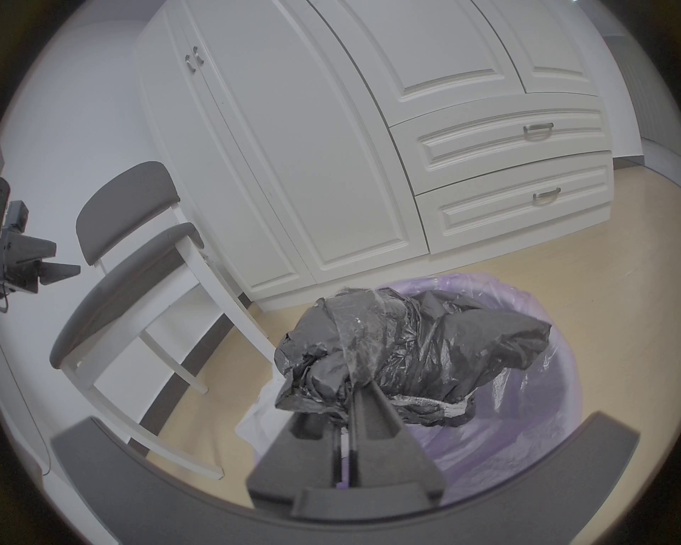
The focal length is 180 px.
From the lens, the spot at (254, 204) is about fifty-five centimetres away.
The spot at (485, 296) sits fourteen centimetres from the camera.
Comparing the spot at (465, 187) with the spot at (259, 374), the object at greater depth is the spot at (259, 374).
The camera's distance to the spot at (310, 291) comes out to seventy-two centimetres.
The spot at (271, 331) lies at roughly seventy-one centimetres from the camera.
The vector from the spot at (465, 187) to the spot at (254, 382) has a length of eighty-three centimetres.
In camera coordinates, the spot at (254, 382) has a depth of forty-nine centimetres.
